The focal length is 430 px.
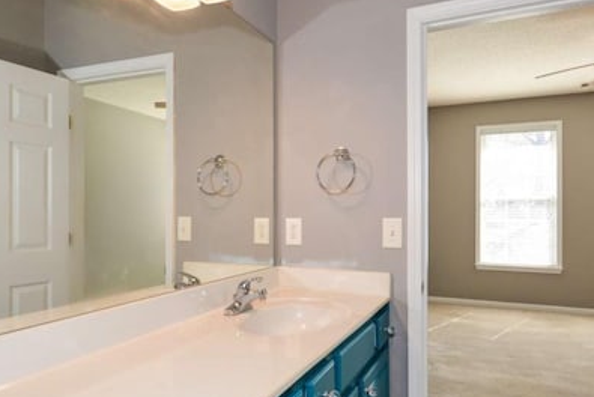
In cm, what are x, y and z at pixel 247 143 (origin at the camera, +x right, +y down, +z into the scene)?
(-23, -25, 199)

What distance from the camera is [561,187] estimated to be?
4978 mm

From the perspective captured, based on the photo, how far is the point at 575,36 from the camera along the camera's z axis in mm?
3400

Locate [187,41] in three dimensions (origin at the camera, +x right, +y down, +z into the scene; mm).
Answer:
(-417, -598, 1659)

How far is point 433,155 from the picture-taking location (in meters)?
5.66

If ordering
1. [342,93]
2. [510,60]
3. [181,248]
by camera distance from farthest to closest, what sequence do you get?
[510,60], [342,93], [181,248]

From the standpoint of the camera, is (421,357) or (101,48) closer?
(101,48)

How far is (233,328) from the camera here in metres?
1.41

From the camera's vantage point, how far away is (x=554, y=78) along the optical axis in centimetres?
441

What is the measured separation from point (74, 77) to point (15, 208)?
0.38 metres

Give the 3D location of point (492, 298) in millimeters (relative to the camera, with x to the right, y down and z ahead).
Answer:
(2473, 1265, 5329)

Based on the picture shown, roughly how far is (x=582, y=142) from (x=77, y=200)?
17.7ft

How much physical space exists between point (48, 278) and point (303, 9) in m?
1.61

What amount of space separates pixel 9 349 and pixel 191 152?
959mm

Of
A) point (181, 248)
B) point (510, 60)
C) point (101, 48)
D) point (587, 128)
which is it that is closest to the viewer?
point (101, 48)

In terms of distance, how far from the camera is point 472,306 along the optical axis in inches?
211

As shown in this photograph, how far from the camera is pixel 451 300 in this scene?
5.53m

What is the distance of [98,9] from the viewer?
1285 mm

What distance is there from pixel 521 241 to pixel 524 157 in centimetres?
103

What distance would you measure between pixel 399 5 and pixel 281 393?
65.0 inches

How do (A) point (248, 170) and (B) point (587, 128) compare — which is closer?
(A) point (248, 170)

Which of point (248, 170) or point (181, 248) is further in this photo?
point (248, 170)

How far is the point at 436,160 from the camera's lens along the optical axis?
18.5 feet
